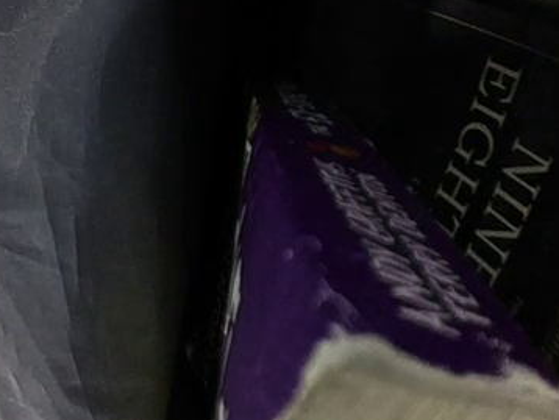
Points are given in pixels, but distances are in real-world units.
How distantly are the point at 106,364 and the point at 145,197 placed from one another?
0.05 metres

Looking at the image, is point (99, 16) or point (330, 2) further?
point (330, 2)

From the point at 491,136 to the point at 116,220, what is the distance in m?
0.10

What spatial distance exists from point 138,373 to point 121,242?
0.128 ft

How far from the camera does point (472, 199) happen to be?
13.7cm

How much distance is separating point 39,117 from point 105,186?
0.02 m

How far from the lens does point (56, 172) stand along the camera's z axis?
4.75 inches

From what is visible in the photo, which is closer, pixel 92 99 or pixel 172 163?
pixel 92 99

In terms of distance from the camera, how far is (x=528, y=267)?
0.12m

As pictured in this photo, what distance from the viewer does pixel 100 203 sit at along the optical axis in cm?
12.6

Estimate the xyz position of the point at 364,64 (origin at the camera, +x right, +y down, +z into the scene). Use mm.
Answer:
(29, -50, 180)

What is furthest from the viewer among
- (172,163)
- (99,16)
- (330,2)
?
(330,2)

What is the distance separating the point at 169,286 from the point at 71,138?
5.0 centimetres

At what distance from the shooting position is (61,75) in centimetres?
11.5

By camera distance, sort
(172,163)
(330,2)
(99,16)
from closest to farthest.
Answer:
(99,16), (172,163), (330,2)

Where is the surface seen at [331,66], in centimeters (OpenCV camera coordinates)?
(1.9, -5.4, 19.7)

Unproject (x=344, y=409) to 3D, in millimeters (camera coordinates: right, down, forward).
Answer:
(5, 15, 37)

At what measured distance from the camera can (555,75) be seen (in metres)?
0.11

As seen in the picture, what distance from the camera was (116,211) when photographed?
12.8 centimetres

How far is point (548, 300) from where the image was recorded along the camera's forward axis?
113mm

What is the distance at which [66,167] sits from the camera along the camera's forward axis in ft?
0.40

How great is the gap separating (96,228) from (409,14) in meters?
0.11

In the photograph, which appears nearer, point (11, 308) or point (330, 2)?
point (11, 308)
